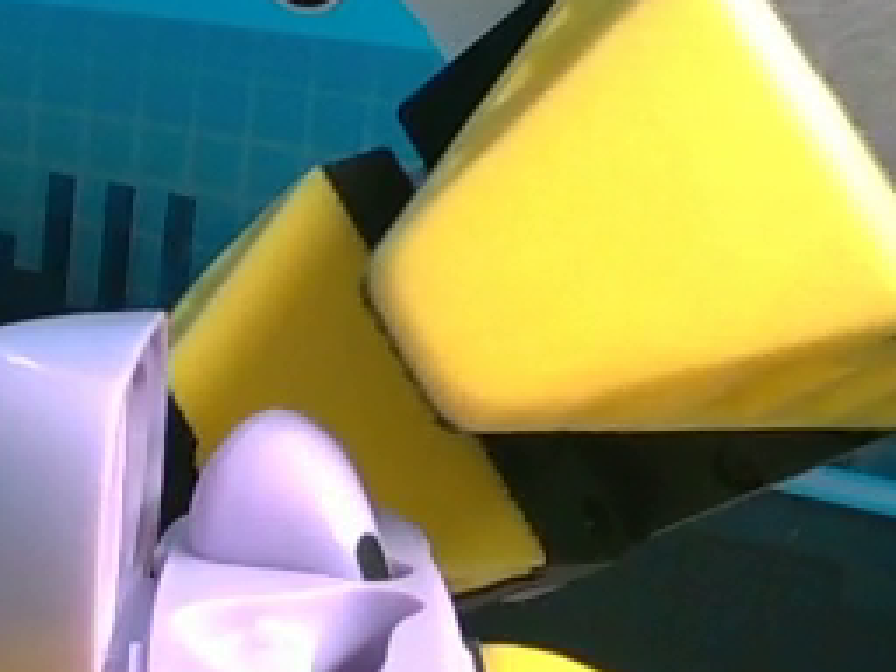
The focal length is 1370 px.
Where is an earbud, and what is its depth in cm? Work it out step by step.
Position in the image: (281, 502)
Edge pixels: (199, 479), (369, 502)
Size in the image = √((369 − 199)² + (502 − 479)²) = 172 px
Real size ≈ 1.1 cm
Distance = focal length × real size / size in the image = 1370 × 1.1 / 172 = 8.8 cm
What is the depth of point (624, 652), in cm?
76.2
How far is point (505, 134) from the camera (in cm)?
10.1
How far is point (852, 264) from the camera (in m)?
0.096
